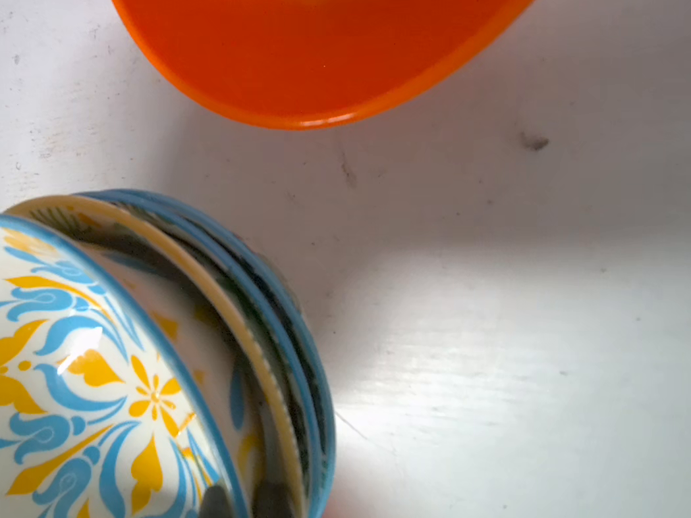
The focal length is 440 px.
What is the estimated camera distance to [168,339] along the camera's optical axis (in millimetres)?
71

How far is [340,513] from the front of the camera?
0.188 meters

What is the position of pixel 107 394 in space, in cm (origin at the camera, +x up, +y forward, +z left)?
(-4.5, 14.1, 8.3)

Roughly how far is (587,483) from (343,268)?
0.097 m

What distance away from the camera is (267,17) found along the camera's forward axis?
0.122 meters

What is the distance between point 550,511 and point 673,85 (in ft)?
0.401

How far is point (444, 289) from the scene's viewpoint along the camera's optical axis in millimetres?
156

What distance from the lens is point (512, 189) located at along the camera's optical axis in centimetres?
14.4

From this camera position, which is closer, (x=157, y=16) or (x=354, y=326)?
(x=157, y=16)

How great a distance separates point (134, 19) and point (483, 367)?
0.465 feet

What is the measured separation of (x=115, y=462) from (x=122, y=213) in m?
0.095

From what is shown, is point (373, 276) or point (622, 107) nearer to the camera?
point (622, 107)

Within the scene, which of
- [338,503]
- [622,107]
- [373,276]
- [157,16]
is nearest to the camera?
[157,16]

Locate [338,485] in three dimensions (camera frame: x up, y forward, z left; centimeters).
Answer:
(-8.6, 18.5, 0.4)

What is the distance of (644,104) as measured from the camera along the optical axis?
132mm

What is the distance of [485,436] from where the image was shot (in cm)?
16.4

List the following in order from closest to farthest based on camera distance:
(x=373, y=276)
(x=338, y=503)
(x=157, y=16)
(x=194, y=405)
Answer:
(x=194, y=405) < (x=157, y=16) < (x=373, y=276) < (x=338, y=503)

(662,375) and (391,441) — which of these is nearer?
(662,375)

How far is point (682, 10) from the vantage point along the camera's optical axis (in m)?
0.126

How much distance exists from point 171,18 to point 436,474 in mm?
164

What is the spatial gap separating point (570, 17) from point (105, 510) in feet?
0.629

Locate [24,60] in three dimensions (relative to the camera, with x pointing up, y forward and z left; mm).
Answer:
(87, 178, 149)

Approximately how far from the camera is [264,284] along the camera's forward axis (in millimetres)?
103
